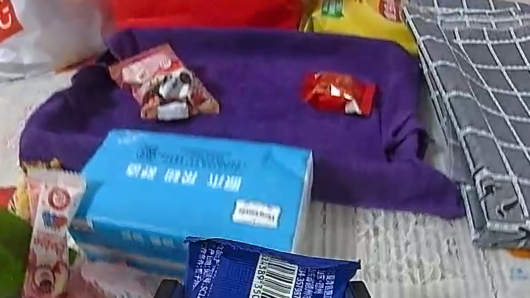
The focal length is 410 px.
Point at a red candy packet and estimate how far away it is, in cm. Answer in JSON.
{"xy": [338, 94], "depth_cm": 36.9}
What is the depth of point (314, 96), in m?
0.374
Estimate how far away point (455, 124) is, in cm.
30.1
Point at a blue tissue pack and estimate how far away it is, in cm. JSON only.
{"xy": [195, 193], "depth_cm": 24.4}
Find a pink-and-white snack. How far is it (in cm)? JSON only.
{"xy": [165, 84], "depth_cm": 36.1}
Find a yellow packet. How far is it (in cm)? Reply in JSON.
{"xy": [354, 14], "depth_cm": 44.3}
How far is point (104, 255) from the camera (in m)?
0.270
